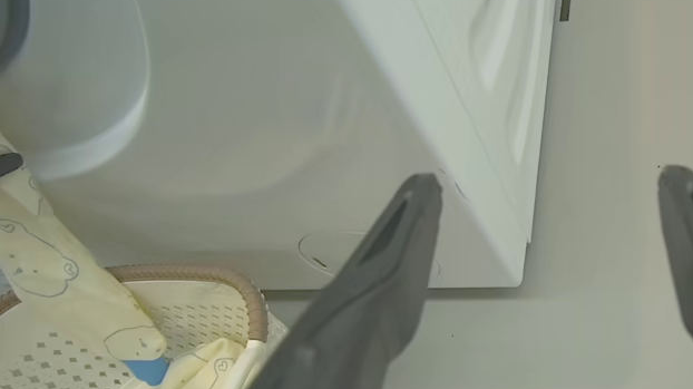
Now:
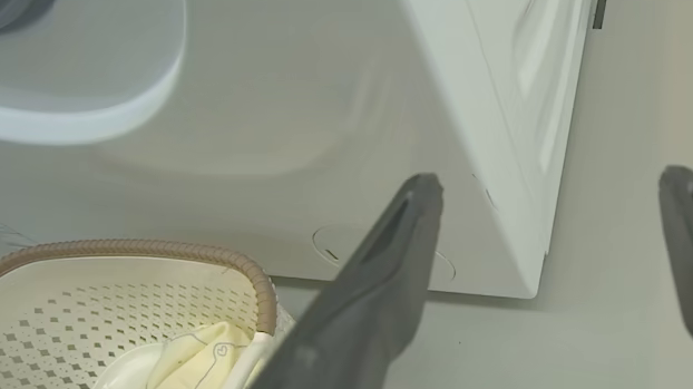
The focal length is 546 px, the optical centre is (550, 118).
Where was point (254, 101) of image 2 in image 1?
[223, 121]
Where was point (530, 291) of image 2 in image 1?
[515, 279]
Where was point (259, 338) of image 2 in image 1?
[252, 345]
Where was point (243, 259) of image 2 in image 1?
[232, 273]
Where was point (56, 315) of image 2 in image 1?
[59, 348]
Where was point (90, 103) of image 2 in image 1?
[69, 138]
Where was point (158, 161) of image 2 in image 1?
[140, 187]
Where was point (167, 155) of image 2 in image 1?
[148, 181]
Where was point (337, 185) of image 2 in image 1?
[314, 194]
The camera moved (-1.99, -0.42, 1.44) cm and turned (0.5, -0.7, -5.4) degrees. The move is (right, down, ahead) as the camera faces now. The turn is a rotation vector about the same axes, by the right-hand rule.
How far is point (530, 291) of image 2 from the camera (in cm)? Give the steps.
Match in image 1: (515, 279)
Lens distortion: small
With the camera's turn undone = (515, 279) rotated by (-0.5, 0.7, 5.4) degrees = (506, 280)
Parallax in x = 506 - 530 = -24 px
Pixels from centre = 506 - 550 = -44 px
Depth = (focal length * move right - pixels from centre * move ahead) / parallax = (546 * (-1.99) - (-44) * 1.44) / (-24) = (-1086.54 - (-63.36)) / (-24) = -1023.18 / (-24) = 42.6 cm
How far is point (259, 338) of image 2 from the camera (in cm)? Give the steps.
Match in image 1: (252, 345)
Lens distortion: small
With the camera's turn undone = (252, 345) rotated by (-0.5, 0.7, 5.4) degrees = (239, 320)
Parallax in x = 239 - 259 = -20 px
Pixels from centre = 239 - 550 = -311 px
Depth = (focal length * move right - pixels from centre * move ahead) / parallax = (546 * (-1.99) - (-311) * 1.44) / (-20) = (-1086.54 - (-447.84)) / (-20) = -638.7 / (-20) = 31.9 cm
